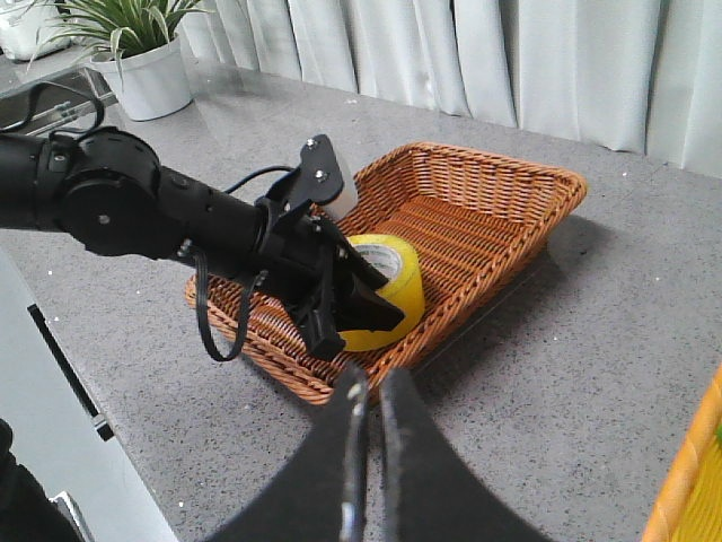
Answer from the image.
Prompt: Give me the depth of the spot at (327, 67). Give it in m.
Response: 1.049

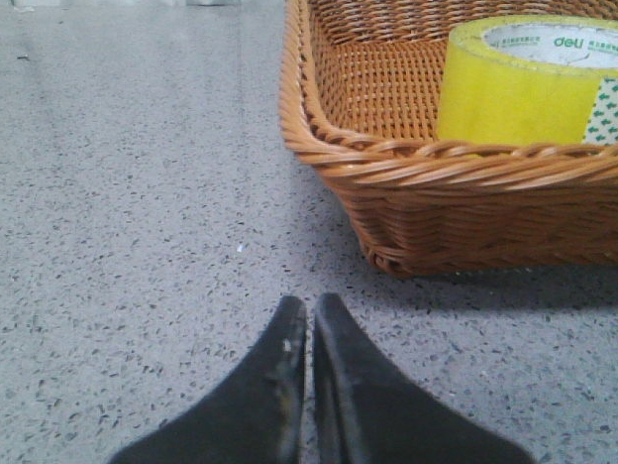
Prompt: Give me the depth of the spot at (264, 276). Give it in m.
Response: 0.198

